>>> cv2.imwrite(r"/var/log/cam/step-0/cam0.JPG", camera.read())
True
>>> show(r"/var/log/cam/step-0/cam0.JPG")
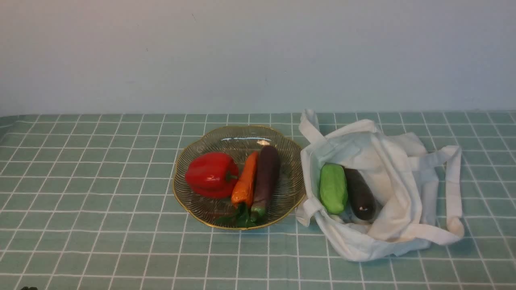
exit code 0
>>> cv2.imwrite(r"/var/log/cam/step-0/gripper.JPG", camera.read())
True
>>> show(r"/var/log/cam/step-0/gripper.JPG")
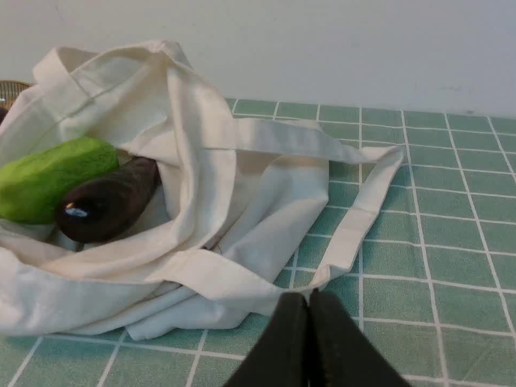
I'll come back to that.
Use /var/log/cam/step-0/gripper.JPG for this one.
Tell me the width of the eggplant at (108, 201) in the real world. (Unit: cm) Close to 4.0 cm.
